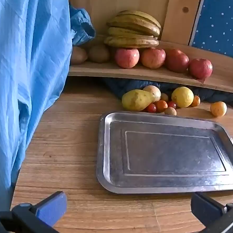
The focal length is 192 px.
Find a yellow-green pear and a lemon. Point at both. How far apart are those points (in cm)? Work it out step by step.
Yellow-green pear: at (136, 99), depth ≈ 41.9 cm
Lemon: at (182, 97), depth ≈ 45.8 cm
Offset across the image ≈ 11.9 cm
Depth offset = 45.8 - 41.9 = 3.9 cm
Distance = √(offset across the image² + depth offset²) = √(11.9² + 3.9²) = 12.5 cm
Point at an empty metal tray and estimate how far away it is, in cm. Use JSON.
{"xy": [175, 152], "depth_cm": 37.2}
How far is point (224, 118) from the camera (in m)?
0.486
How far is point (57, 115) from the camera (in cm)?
40.8
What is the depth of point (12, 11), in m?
0.194
